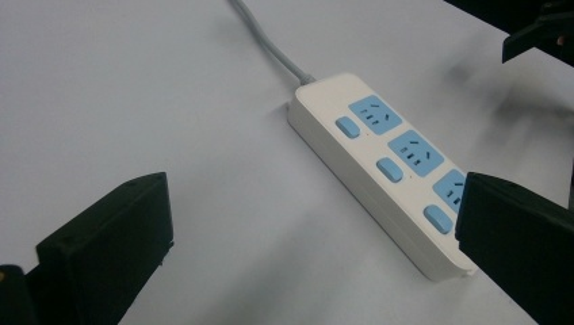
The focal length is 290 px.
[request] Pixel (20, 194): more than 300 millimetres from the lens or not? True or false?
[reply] false
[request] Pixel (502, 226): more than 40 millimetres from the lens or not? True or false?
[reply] true
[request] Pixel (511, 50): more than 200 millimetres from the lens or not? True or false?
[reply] true
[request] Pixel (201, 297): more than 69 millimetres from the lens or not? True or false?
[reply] true
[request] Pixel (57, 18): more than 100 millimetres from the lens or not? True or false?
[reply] true
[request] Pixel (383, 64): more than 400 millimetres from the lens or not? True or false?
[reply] false
